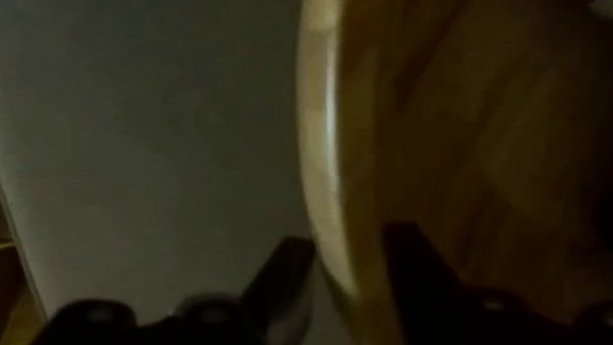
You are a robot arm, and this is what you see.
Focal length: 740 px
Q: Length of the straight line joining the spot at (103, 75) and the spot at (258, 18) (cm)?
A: About 9.0 cm.
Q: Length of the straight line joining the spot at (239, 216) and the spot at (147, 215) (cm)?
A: About 5.4 cm.
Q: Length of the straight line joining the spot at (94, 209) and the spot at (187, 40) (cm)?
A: About 11.9 cm.
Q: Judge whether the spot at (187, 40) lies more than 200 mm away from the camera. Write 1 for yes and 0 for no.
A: 1
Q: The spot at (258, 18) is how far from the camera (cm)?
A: About 33.0 cm.
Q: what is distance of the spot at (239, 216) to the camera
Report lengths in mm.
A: About 376 mm.
